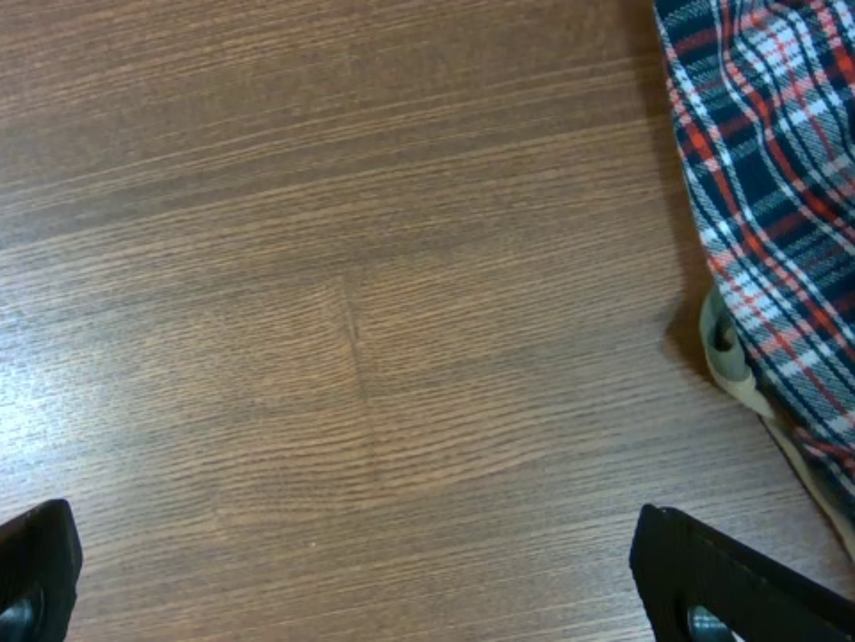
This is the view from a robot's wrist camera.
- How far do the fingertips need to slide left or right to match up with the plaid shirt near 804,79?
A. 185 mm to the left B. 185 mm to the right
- B
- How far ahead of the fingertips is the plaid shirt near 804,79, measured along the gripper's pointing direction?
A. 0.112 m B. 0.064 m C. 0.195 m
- C
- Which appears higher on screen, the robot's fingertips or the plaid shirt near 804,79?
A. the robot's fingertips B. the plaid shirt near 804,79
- B
